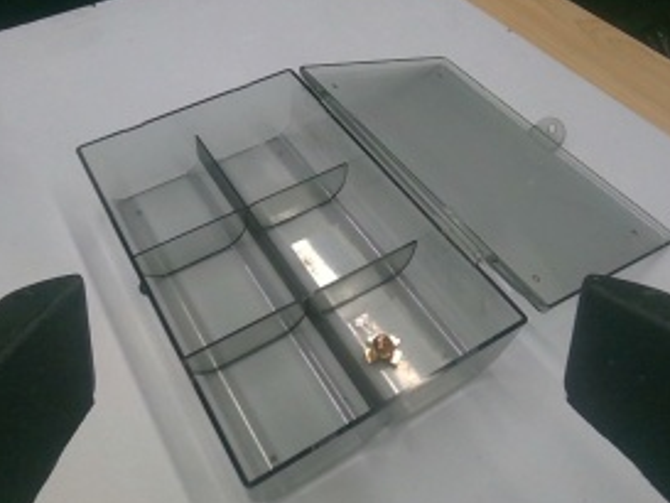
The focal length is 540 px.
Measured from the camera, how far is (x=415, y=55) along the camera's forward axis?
0.393 metres

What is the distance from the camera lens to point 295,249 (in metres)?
0.278

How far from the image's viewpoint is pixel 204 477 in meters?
0.211

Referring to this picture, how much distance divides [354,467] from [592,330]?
155mm

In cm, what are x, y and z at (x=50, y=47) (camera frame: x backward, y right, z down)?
(-37.2, -20.9, -15.0)

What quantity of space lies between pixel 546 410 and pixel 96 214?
0.245 meters

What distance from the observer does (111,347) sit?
240mm

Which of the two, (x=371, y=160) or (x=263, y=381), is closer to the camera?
(x=263, y=381)

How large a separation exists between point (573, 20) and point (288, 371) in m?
0.377

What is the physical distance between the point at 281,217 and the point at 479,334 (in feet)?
0.374

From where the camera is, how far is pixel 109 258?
0.269 m

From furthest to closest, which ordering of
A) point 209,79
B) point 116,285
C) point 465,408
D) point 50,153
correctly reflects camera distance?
1. point 209,79
2. point 50,153
3. point 116,285
4. point 465,408

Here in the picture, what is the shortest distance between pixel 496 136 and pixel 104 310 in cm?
24.9

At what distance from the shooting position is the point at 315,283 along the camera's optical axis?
10.51 inches

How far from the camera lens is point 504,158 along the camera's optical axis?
32.9 centimetres

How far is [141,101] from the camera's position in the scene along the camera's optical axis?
34.4 centimetres

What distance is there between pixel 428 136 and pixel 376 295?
12.2 centimetres

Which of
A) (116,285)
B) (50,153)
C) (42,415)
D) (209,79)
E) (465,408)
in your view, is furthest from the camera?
(209,79)

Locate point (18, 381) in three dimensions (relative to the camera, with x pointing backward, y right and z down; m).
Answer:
(-0.062, -0.040, 0.016)

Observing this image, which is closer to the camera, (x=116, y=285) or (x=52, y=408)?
(x=52, y=408)

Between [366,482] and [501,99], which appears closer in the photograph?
[366,482]

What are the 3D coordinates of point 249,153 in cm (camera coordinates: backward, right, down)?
(-31.8, -5.2, -5.9)

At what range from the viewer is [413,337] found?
0.835 feet
